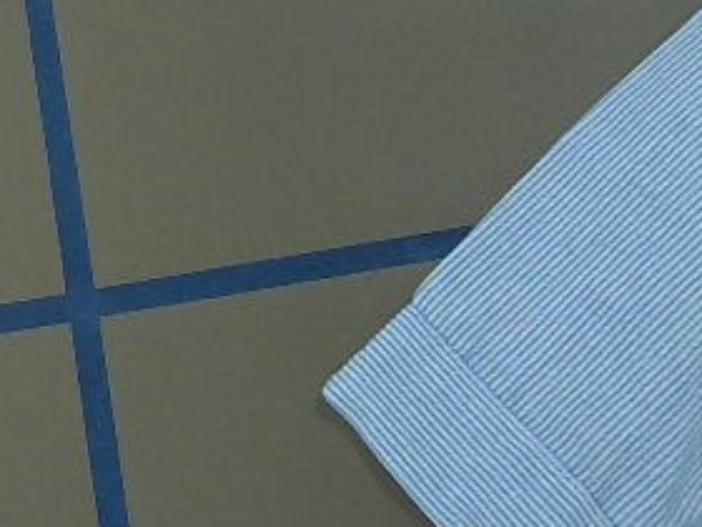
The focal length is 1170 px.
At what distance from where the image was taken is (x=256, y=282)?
0.406m

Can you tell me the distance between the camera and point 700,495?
16.09 inches

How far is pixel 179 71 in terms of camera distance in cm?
41.4

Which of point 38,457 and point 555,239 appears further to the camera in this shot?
point 555,239

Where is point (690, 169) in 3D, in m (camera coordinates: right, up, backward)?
(0.120, 0.034, -0.430)

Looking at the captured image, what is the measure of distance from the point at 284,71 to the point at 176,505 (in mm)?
156

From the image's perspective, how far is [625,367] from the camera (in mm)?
414

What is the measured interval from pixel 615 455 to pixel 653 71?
5.46 inches

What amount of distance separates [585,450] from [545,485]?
0.018 m

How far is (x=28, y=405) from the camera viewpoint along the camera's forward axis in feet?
1.272

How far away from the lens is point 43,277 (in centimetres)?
39.5

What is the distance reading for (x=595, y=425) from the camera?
0.409 metres

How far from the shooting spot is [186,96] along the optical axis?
0.413 meters

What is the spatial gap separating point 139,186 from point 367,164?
0.082m

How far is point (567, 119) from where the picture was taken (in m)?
0.433

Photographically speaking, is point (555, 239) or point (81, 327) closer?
point (81, 327)

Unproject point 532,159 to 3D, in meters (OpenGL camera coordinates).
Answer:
(0.065, 0.038, -0.428)

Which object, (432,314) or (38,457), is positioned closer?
(38,457)

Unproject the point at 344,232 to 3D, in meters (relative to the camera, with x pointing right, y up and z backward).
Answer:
(-0.002, 0.011, -0.413)

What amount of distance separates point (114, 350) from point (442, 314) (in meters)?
0.113
